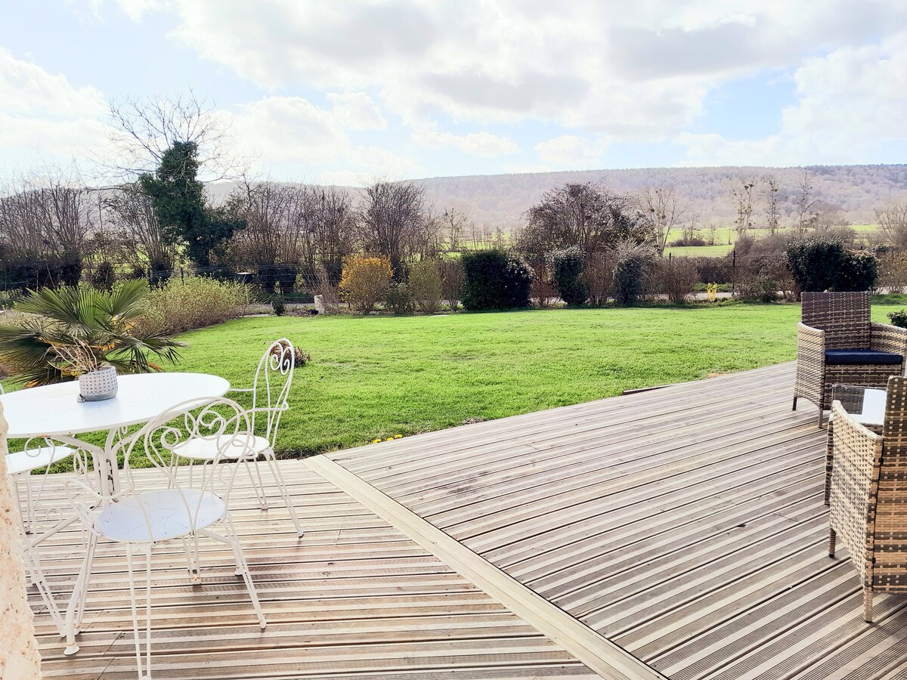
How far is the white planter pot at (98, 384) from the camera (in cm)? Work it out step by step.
Endpoints: (78, 384), (118, 384)
Physical size ≈ 16.0 cm
Apparent size = 118 − 78 = 40 px
Focal length ≈ 610 px
Distance = focal length × physical size ÷ apparent size = 610 × 16.0 ÷ 40 = 244.0 cm
